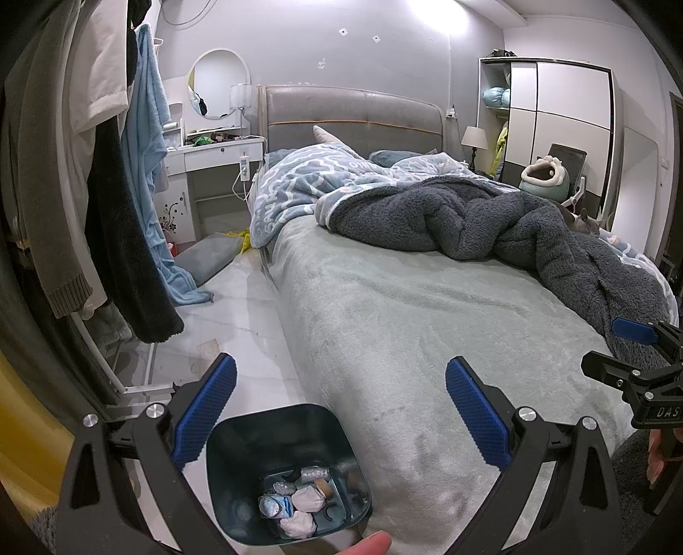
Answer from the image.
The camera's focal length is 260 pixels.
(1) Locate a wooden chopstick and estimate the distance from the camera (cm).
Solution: Not in this picture
(2) Find the bin and give the pixel.
Solution: 239,482
